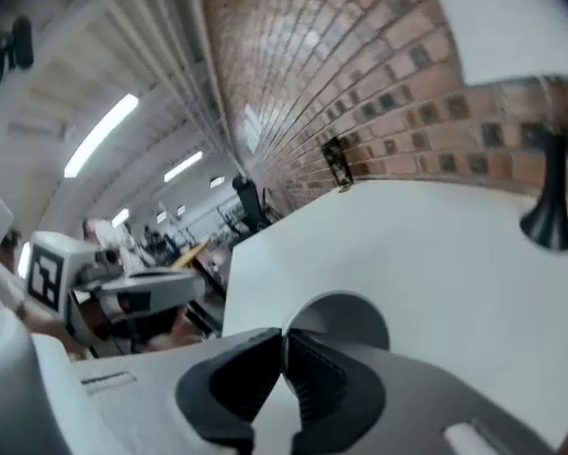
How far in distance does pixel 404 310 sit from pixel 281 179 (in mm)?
1924

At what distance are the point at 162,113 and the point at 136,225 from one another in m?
3.14

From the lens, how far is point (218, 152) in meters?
4.07

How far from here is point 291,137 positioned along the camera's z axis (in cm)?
105.2

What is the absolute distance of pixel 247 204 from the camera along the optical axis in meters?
2.04

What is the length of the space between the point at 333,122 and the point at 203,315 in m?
2.10

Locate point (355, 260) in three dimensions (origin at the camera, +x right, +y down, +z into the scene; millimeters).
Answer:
(129, 57, 278)

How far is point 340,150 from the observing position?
0.61 metres

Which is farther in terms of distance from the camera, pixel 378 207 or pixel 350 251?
pixel 378 207

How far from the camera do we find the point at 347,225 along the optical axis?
0.40 m

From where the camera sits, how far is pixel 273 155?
1.65 m

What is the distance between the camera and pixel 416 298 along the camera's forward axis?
6.28 inches

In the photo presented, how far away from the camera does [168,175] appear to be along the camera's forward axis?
3824 mm

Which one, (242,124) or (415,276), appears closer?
(415,276)

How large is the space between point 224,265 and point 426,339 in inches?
124.90

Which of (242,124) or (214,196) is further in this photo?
(214,196)

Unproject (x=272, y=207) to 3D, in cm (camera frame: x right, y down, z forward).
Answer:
(-26.6, -46.2, 383.1)

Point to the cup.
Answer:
(348, 319)
